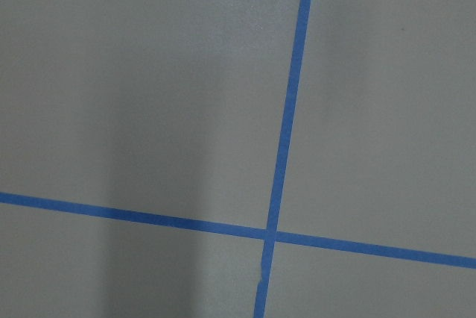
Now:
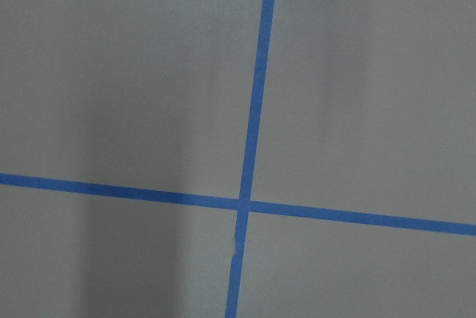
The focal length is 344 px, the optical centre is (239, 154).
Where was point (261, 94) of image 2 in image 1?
[289, 131]
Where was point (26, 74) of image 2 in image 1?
[71, 107]
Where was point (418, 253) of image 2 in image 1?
[434, 285]
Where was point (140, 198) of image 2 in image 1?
[173, 226]
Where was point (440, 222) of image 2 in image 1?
[456, 256]
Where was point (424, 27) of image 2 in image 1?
[444, 73]
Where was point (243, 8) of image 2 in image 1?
[275, 52]
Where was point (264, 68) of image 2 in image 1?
[293, 107]
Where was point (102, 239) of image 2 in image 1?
[136, 263]
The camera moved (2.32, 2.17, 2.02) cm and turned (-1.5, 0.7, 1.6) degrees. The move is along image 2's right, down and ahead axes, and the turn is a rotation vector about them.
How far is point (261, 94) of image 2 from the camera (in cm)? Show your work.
Same point in image 1: (289, 131)
Lens distortion: small
With the camera's turn undone = (289, 131) rotated by (1.5, -0.7, -1.6) degrees = (284, 121)
Parallax in y = 121 - 94 = 27 px
Pixels from centre = 121 - 154 = -33 px
Depth = (focal length * move down - pixels from centre * move ahead) / parallax = (344 * 2.17 - (-33) * 2.02) / 27 = (746.48 - (-66.66)) / 27 = 813.14 / 27 = 30.1 cm
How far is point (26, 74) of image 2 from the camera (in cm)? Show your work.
Same point in image 1: (71, 107)
Lens distortion: small
With the camera's turn undone = (71, 107) rotated by (1.5, -0.7, -1.6) degrees = (64, 102)
Parallax in x = 64 - 26 = 38 px
Pixels from centre = 64 - 239 = -175 px
Depth = (focal length * move right - pixels from centre * move ahead) / parallax = (344 * 2.32 - (-175) * 2.02) / 38 = (798.08 - (-353.5)) / 38 = 1151.58 / 38 = 30.3 cm
